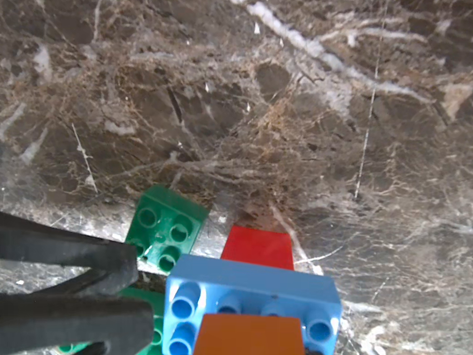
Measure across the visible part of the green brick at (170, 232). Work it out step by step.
Actual size ≈ 3.0 cm
Edge pixels: (135, 214), (193, 244)
Apparent size = √((193 - 135)² + (244 - 214)²) = 65 px
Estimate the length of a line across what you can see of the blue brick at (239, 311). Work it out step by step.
Actual size ≈ 6.2 cm
Edge pixels: (165, 306), (340, 318)
Apparent size = √((340 - 165)² + (318 - 306)²) = 175 px
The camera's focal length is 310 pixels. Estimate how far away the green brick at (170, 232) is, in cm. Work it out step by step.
Distance = focal length × actual size / apparent size = 310 × 3.0 / 65 = 14.3 cm
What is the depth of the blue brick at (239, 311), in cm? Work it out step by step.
Distance = focal length × actual size / apparent size = 310 × 6.2 / 175 = 11.0 cm
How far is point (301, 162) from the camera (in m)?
0.155
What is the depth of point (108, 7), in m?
0.145
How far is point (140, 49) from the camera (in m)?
0.148
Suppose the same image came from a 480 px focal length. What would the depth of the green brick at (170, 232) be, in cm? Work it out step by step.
Distance = focal length × actual size / apparent size = 480 × 3.0 / 65 = 22.2 cm
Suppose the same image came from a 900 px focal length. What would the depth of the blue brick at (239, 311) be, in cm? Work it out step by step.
Distance = focal length × actual size / apparent size = 900 × 6.2 / 175 = 31.9 cm
